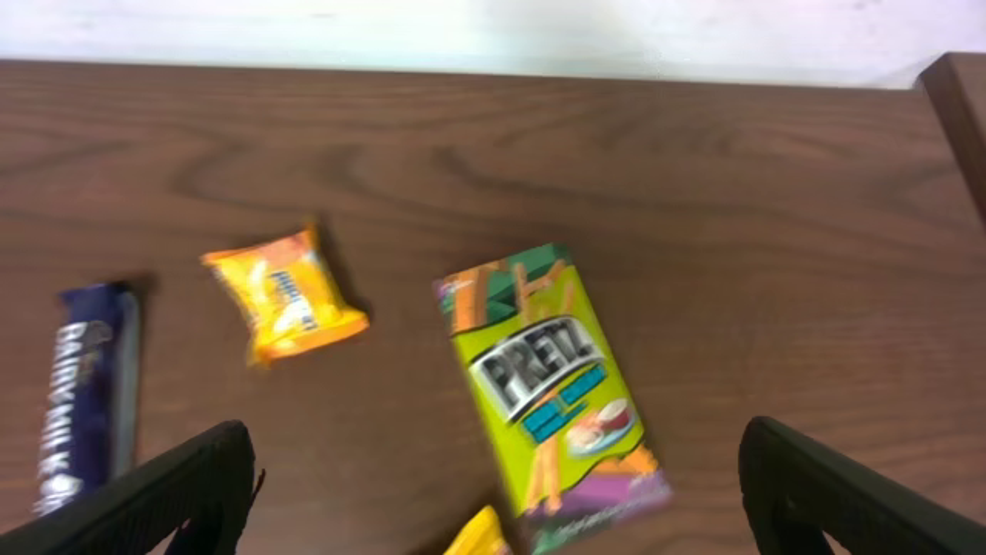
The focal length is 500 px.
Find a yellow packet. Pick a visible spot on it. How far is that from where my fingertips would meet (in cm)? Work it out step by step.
Where the fingertips would meet: at (487, 459), depth ≈ 9.5 cm
Yellow packet: at (275, 276), depth ≈ 27.1 cm
Ahead = object depth - fingertip depth = 27.1 - 9.5 = 17.6 cm
Right of the fingertips ≈ -11.6 cm
Down from the fingertips ≈ -3.4 cm
Straight-line distance = √(ahead² + right² + down²) = √(17.6² + (-11.6)² + (-3.4)²) = 21.4 cm
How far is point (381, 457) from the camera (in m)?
0.270
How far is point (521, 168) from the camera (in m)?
0.340
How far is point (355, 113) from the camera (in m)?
0.346
